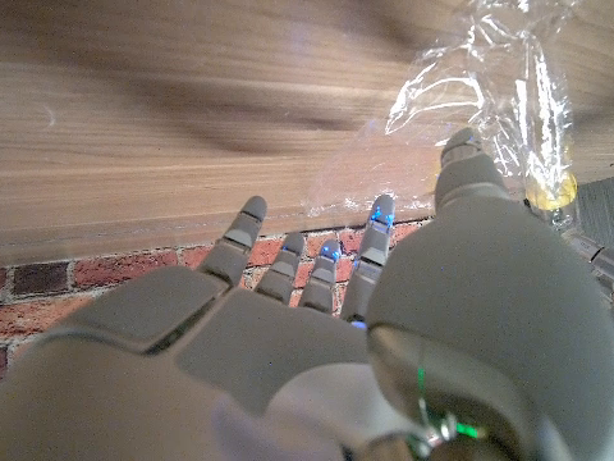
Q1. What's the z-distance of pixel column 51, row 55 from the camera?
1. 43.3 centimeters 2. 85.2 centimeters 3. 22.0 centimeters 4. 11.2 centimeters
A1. 4.

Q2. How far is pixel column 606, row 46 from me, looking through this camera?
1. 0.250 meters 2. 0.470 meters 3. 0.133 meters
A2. 3.

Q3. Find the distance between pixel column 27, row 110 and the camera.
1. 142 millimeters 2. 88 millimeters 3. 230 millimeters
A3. 1.

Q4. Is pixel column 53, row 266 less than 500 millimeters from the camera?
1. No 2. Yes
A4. 1.

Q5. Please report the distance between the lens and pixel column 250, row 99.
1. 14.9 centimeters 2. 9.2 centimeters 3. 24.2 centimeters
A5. 1.

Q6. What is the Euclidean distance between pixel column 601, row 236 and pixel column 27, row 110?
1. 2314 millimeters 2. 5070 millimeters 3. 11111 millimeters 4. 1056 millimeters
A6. 1.

